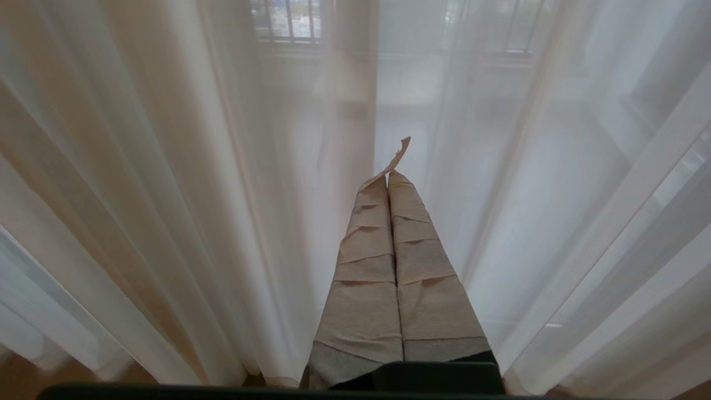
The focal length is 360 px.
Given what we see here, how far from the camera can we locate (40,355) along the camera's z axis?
40.58 inches

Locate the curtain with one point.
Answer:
(184, 194)
